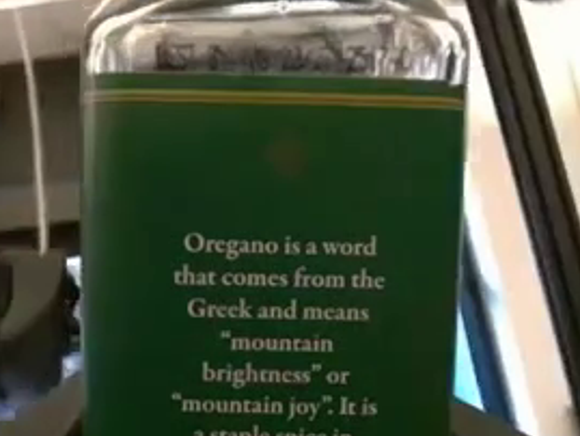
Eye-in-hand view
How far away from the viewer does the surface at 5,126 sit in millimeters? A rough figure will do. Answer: 3453 mm
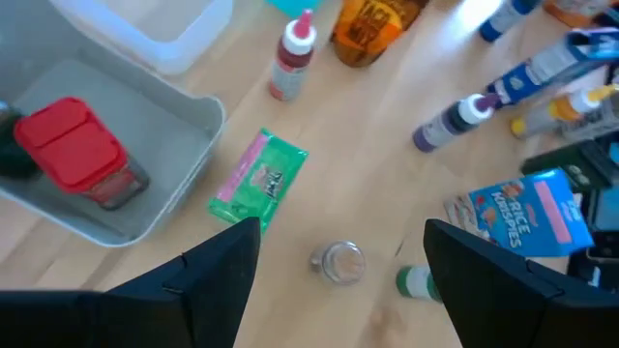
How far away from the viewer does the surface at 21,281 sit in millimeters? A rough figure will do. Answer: 260 mm
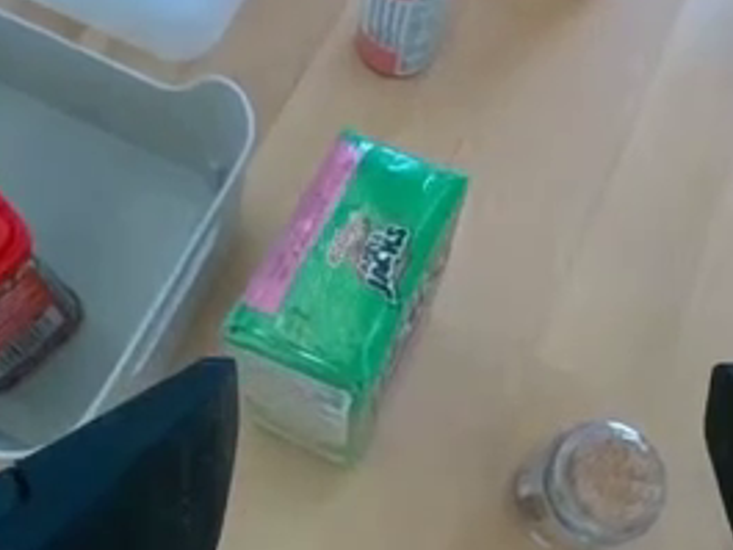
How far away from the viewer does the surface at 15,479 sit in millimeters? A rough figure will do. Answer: 74 mm
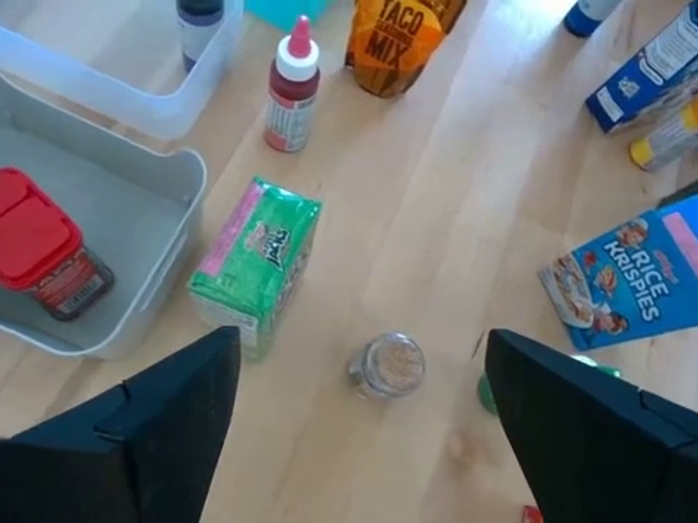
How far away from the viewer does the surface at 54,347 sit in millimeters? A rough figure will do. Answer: 259 mm
